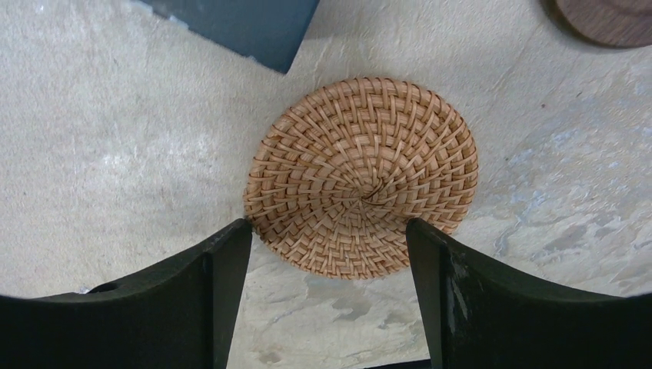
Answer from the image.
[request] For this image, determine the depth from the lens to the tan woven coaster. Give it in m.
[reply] 0.134 m
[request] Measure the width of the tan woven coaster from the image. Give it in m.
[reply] 0.097 m
